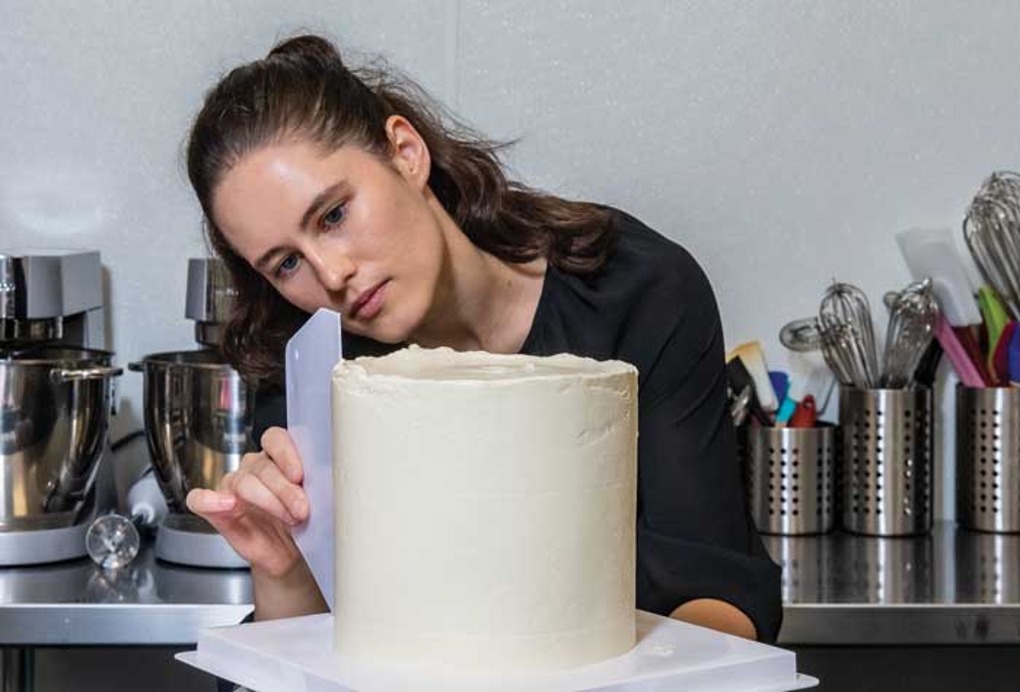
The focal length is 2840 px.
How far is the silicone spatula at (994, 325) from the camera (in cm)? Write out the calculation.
Edge pixels: (981, 285), (994, 364)
True span ≈ 9.8 cm
Span in pixels = √((994 - 981)² + (364 - 285)²) = 80 px
Depth = focal length · true span / span in pixels = 2840 · 9.8 / 80 = 347.9 cm
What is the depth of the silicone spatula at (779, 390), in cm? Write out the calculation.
Edge pixels: (769, 370), (779, 406)
True span ≈ 4.6 cm
Span in pixels = √((779 - 769)² + (406 - 370)²) = 37 px
Depth = focal length · true span / span in pixels = 2840 · 4.6 / 37 = 353.1 cm
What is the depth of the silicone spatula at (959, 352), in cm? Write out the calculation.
Edge pixels: (939, 317), (982, 388)
True span ≈ 10.2 cm
Span in pixels = √((982 - 939)² + (388 - 317)²) = 83 px
Depth = focal length · true span / span in pixels = 2840 · 10.2 / 83 = 349.0 cm
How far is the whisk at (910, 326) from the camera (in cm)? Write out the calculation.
Edge pixels: (913, 282), (908, 386)
True span ≈ 12.7 cm
Span in pixels = √((913 - 908)² + (386 - 282)²) = 104 px
Depth = focal length · true span / span in pixels = 2840 · 12.7 / 104 = 346.8 cm
